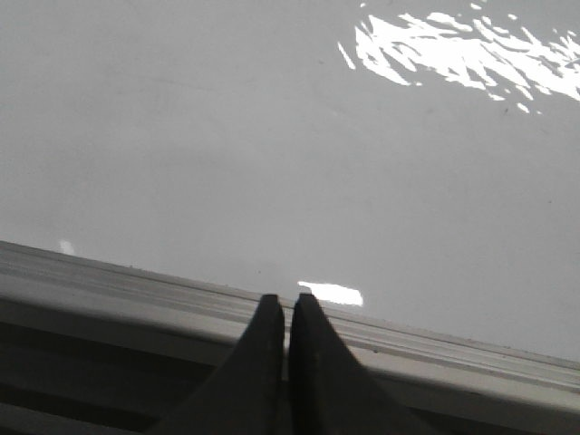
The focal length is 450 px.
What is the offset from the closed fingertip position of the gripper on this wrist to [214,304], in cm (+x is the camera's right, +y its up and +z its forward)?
(-2.9, -0.7, 5.4)

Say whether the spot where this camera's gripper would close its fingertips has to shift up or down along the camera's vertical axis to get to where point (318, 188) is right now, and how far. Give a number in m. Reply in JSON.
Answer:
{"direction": "up", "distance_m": 0.037}

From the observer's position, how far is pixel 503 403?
0.557 ft

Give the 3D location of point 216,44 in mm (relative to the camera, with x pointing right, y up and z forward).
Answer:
(-30, 63, 182)

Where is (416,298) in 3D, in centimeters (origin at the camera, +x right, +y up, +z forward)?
(5.0, -3.9, 17.7)

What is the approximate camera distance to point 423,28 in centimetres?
18.8

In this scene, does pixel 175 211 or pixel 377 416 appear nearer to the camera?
pixel 377 416

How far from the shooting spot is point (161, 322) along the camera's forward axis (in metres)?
0.165

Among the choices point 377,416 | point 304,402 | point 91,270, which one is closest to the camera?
point 377,416

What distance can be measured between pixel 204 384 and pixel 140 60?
14.4 cm

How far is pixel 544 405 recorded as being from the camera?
16.9 centimetres

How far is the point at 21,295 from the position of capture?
164mm

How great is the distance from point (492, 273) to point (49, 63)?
194mm

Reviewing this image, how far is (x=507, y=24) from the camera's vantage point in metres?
0.189

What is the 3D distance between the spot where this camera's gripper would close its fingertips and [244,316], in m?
0.057

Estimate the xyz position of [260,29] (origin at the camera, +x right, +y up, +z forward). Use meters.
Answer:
(-0.012, 0.070, 0.184)

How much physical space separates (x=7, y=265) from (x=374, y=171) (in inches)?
5.67

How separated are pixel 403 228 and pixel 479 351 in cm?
5.5

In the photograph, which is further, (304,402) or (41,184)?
(41,184)

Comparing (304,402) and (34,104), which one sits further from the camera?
(34,104)

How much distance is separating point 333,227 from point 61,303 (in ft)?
0.344

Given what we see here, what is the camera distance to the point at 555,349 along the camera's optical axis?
0.583 feet

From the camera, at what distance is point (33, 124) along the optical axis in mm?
175

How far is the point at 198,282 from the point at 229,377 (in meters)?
0.102

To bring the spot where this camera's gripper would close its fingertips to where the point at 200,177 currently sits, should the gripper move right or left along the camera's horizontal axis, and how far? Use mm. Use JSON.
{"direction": "left", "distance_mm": 35}

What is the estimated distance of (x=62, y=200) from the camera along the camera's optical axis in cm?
17.3

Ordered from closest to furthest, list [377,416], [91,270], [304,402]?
[377,416], [304,402], [91,270]
